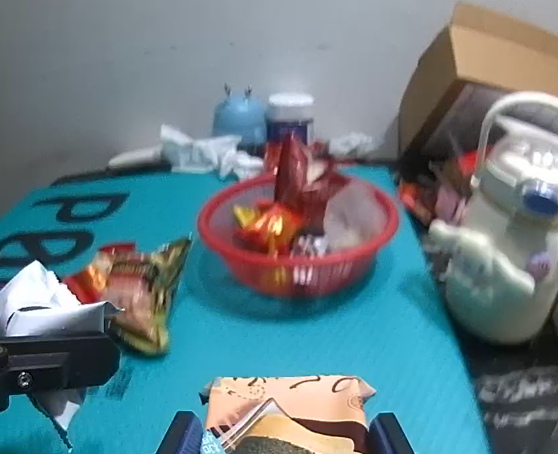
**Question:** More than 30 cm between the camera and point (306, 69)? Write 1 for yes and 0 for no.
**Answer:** 1

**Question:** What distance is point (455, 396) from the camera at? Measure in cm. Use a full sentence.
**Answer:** The estimated depth of point (455, 396) from the camera is 24.4 cm.

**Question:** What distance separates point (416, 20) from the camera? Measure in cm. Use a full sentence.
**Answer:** The depth at point (416, 20) is 57.8 cm.

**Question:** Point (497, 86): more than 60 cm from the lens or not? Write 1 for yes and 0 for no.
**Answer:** 0

